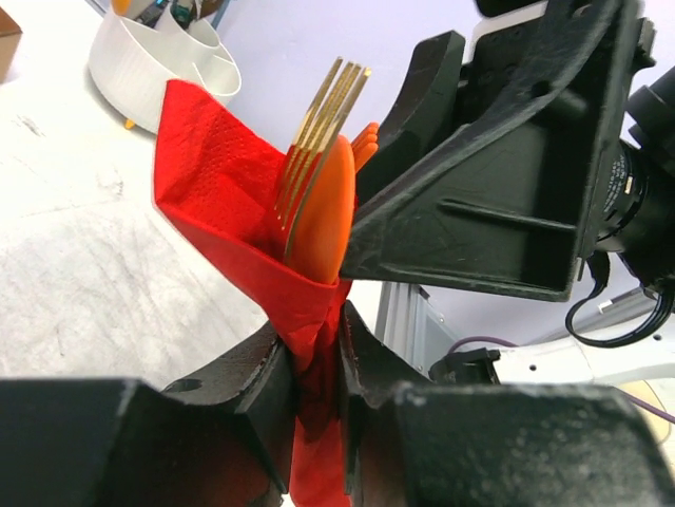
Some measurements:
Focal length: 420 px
Can you tell how far the surface at (x=578, y=203) is from the camera, in millimetres? Digits only.
129

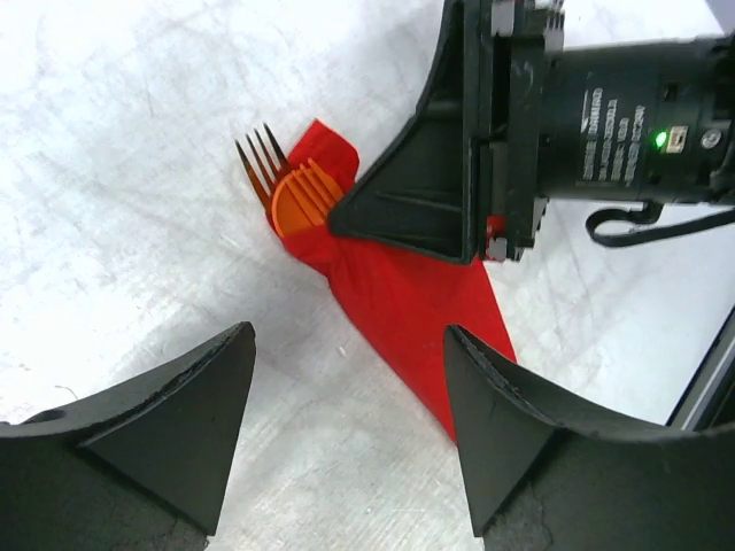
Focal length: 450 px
Can you tell how far the surface at (x=175, y=23) is from the camera, in millimetres? Digits only.
231

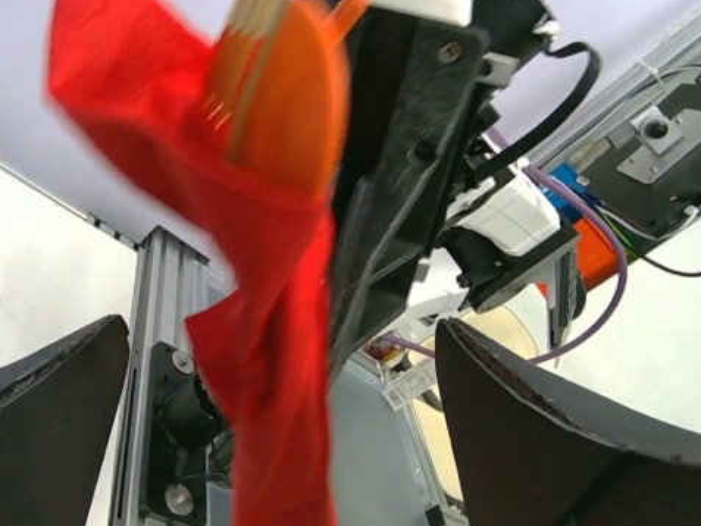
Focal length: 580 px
Can you tell how far the surface at (x=397, y=157) is from the camera, in millimetres? Digits only.
179

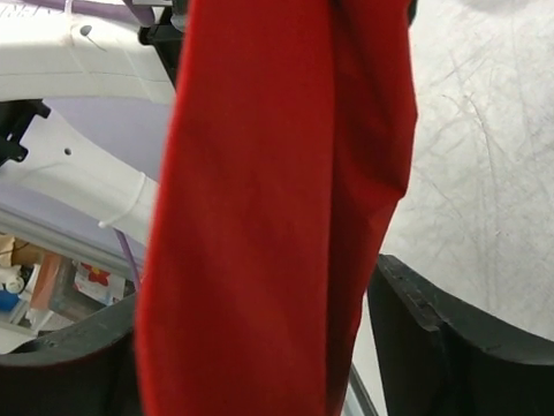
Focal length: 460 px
Can you tell how far the surface at (x=119, y=350) is from the camera, in millimetres? Digits only.
72

